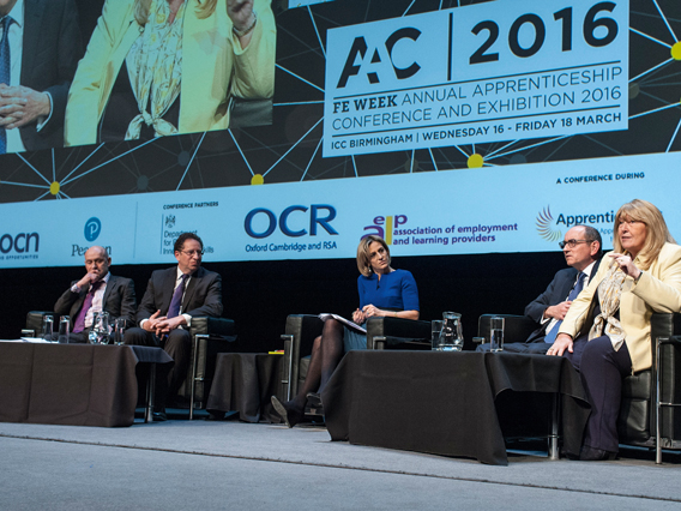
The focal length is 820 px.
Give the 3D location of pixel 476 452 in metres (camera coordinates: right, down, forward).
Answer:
(0.48, 0.69, 2.87)

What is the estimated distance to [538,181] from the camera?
14.9 ft

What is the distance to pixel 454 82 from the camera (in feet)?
15.8

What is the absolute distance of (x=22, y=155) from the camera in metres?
6.38

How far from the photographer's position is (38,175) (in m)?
6.29

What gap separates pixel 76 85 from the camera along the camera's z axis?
6247 mm

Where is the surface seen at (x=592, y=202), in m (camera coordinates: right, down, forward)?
(1.35, -0.28, 4.38)

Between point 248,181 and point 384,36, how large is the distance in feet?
4.23

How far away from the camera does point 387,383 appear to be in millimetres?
3245

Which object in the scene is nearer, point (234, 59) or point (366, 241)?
point (366, 241)

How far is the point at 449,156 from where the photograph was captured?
15.8ft

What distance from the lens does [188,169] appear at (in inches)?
223

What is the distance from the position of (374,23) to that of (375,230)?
130 cm

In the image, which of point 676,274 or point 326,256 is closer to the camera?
point 676,274

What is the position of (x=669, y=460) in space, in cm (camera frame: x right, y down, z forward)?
(131, 82, 328)

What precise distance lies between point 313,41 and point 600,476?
3621mm

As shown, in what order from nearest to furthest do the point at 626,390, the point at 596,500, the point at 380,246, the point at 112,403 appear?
the point at 596,500 < the point at 626,390 < the point at 112,403 < the point at 380,246

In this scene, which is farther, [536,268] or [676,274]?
[536,268]

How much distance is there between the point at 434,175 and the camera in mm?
4820

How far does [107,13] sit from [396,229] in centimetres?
299

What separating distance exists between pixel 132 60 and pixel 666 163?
3.80m

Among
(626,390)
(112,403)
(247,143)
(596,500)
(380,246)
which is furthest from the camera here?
(247,143)

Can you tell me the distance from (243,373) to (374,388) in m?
1.62
